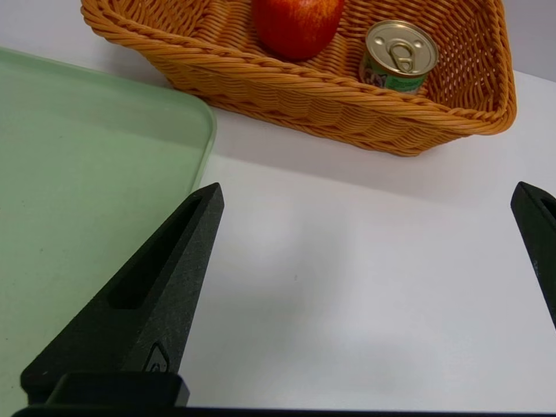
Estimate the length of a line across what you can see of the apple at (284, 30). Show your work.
Real size ≈ 6.9 cm
Endpoints: (255, 30), (336, 30)
Apparent size = 336 − 255 = 81 px
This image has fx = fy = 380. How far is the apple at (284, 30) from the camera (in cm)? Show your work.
Distance from the camera = focal length × real size ÷ apparent size = 380 × 6.9 ÷ 81 = 32.4 cm
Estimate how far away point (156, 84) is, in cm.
31.8
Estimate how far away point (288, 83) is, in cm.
23.4
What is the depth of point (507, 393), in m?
0.260
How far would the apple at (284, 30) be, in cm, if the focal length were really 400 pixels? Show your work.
Distance from the camera = focal length × real size ÷ apparent size = 400 × 6.9 ÷ 81 = 34.1 cm
